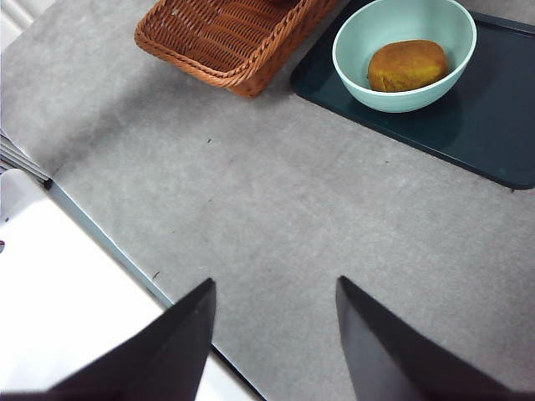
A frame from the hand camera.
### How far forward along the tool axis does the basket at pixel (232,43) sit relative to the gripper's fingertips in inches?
approximately 16.1 inches

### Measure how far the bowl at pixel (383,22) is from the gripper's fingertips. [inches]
approximately 13.4 inches

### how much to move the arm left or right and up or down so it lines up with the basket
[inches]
left: 2.0 inches, then up: 3.3 inches

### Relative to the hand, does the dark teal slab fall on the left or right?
right

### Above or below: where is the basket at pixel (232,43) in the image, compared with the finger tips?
above

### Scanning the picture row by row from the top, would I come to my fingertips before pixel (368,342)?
yes

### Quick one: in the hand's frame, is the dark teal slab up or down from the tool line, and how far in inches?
up: 0.3 inches

